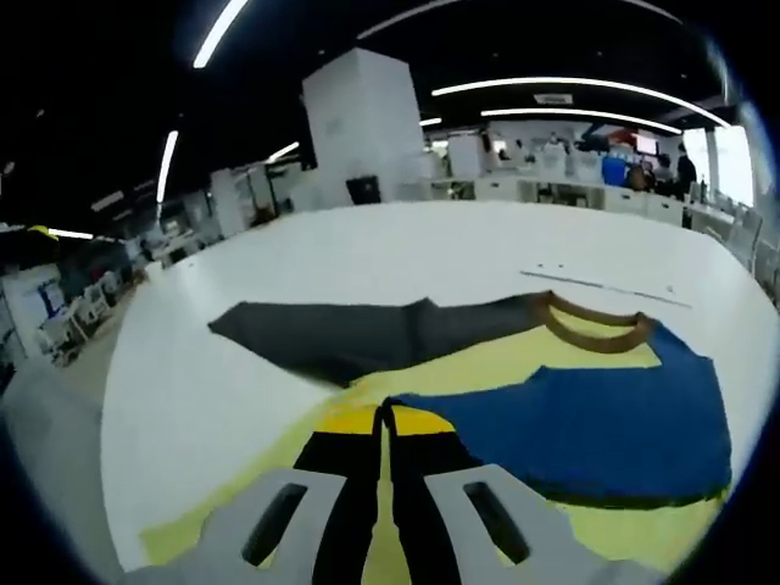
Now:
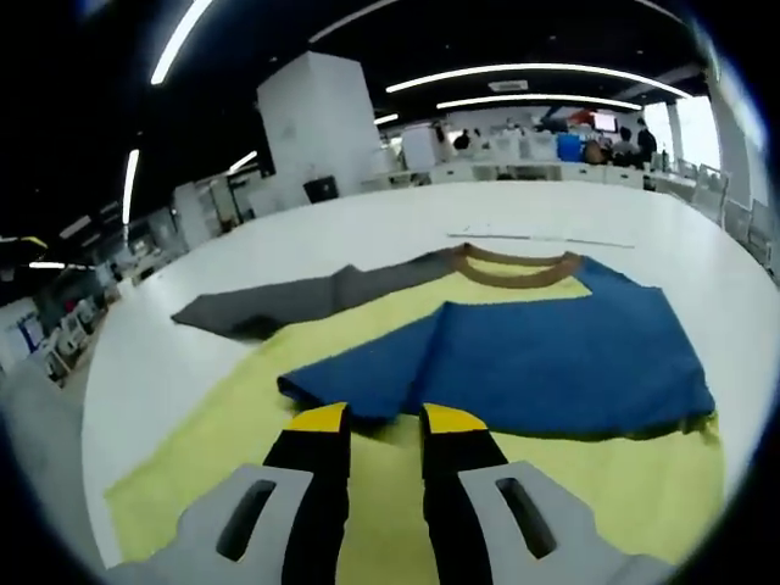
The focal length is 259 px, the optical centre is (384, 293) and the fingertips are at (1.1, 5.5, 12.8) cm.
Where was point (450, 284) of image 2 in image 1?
[539, 341]
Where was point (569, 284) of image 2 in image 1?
[643, 351]
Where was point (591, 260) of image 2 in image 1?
[660, 324]
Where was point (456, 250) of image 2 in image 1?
[539, 296]
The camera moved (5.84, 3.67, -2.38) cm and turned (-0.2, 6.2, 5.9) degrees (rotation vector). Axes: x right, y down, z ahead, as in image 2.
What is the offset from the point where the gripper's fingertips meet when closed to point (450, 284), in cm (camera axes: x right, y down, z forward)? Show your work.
In image 1: (539, 341)
Lens distortion: too large to triangulate
Depth: about 24.1 cm
Right of the camera = (x - centre x) * depth / focal length = (450 - 384) * 24.1 / 259 = 6.1 cm
Down from the camera = (y - centre y) * depth / focal length = (284 - 293) * 24.1 / 259 = -0.8 cm
From the fingertips = (right, down, depth) - fingertips = (6.1, -0.8, 24.1) - (1.1, 5.5, 12.8) = (5.0, -6.3, 11.3) cm
Would closing now pinch that exact spot? no
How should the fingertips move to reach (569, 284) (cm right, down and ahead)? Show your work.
In image 1: (643, 351)
Lens distortion: too large to triangulate
Depth: about 18.7 cm
Right of the camera: about 16.4 cm
Down from the camera: about -0.8 cm
From the fingertips = (right, down, depth) - fingertips = (16.4, -0.8, 18.7) - (1.1, 5.5, 12.8) = (15.3, -6.3, 5.9) cm
Would closing now pinch that exact spot? no
